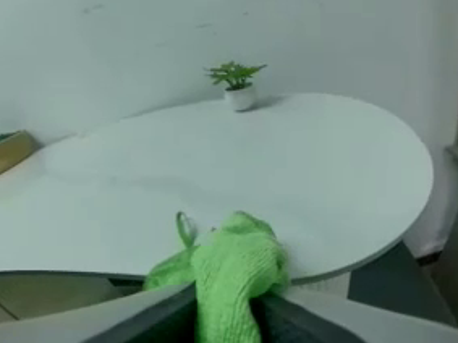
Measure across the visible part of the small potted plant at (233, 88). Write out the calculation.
Actual size ≈ 8.1 cm
Opposite edges: (231, 107), (236, 63)
Size in pixels = sqrt((236 - 231)^2 + (107 - 63)^2) = 44 px
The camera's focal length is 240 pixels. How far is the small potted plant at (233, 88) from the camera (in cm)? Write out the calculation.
Distance = focal length * actual size / size in pixels = 240 * 8.1 / 44 = 44.2 cm
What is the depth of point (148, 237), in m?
0.214
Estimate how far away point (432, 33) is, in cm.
51.6
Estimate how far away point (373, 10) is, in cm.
51.1
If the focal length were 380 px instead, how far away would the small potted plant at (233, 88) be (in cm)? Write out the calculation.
Distance = focal length * actual size / size in pixels = 380 * 8.1 / 44 = 70.0 cm
